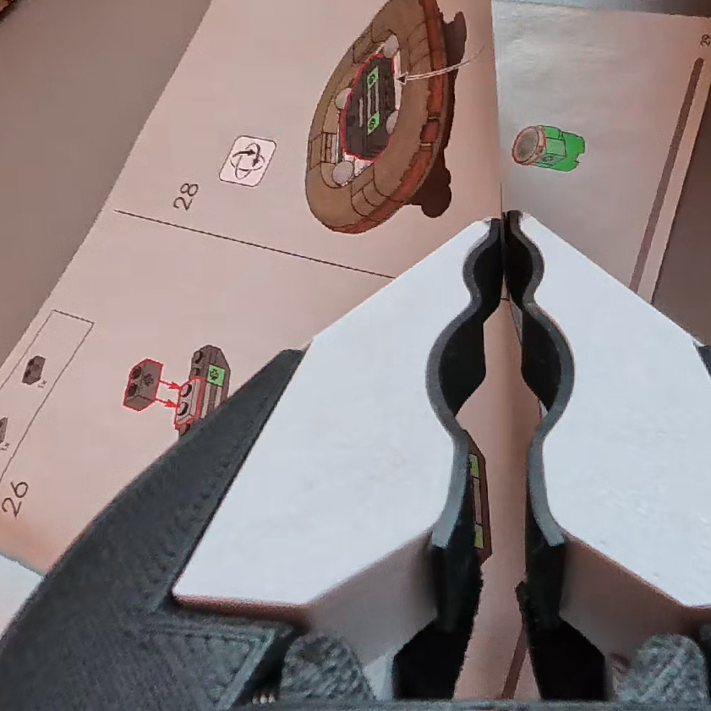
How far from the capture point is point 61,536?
207mm

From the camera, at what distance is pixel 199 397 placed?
0.201 meters

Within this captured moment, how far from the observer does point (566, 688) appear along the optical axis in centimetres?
14.1

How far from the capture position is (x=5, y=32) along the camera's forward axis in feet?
0.952

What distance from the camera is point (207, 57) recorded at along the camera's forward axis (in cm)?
24.0

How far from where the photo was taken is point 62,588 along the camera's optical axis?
0.077 metres

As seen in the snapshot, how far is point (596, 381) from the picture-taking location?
0.086 m

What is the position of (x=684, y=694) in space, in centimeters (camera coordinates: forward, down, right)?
(5.5, 2.8, 2.8)

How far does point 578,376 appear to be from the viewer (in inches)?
3.42

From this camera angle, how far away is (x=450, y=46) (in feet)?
0.554
